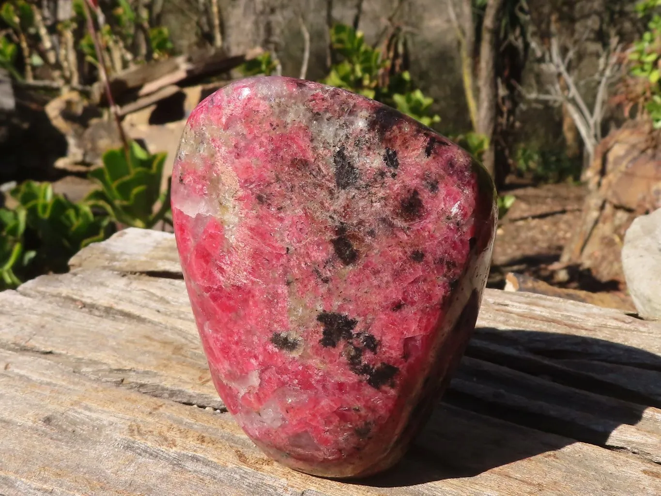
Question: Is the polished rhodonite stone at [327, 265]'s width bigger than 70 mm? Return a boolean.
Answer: true

